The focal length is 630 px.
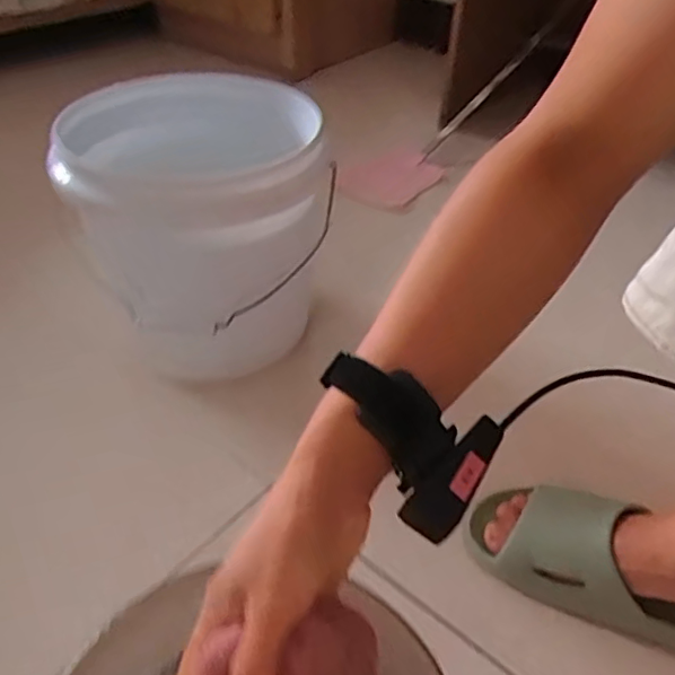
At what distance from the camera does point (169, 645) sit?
0.435 meters

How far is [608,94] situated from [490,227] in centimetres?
8.1

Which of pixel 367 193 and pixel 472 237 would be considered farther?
pixel 367 193

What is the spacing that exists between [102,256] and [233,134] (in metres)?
0.257

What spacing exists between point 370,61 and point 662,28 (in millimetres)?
1292

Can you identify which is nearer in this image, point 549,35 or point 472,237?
point 472,237

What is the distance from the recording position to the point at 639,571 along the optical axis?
460 mm

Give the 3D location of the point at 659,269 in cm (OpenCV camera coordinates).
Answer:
(13.1, -2.8, 25.6)

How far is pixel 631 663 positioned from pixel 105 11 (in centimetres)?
164.7

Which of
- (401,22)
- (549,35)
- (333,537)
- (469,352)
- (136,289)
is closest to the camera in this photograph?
(333,537)

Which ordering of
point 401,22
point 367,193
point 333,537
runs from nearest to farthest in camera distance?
1. point 333,537
2. point 367,193
3. point 401,22

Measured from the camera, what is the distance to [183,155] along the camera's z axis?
747mm

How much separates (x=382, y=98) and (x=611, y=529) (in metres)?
1.166

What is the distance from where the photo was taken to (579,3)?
1286 mm

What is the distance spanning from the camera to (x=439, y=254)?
328 mm

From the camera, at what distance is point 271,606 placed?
11.69 inches

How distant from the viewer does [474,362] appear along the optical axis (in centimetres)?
35.1

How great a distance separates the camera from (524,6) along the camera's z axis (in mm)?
1235

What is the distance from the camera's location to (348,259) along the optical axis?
40.73 inches

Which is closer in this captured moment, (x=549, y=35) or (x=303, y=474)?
(x=303, y=474)

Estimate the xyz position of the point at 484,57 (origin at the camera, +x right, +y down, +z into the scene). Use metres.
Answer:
(0.288, -0.548, 1.233)

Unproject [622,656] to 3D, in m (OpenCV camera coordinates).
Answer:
(0.252, 0.282, 0.558)

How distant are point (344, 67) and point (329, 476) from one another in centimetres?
127.5
